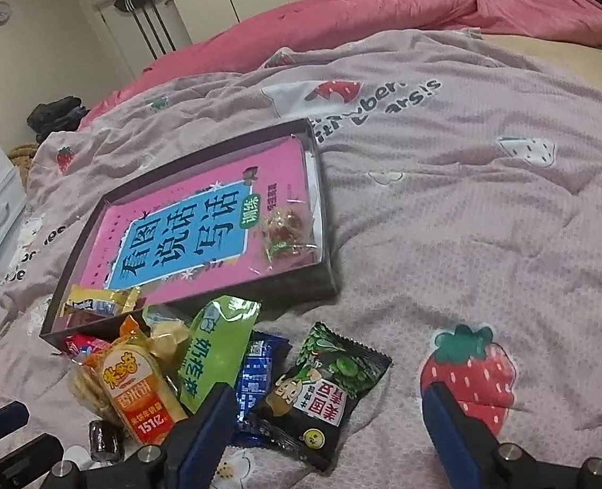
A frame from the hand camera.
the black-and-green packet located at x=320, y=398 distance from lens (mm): 151
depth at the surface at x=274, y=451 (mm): 154
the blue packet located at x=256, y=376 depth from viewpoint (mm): 176
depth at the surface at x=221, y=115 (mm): 483
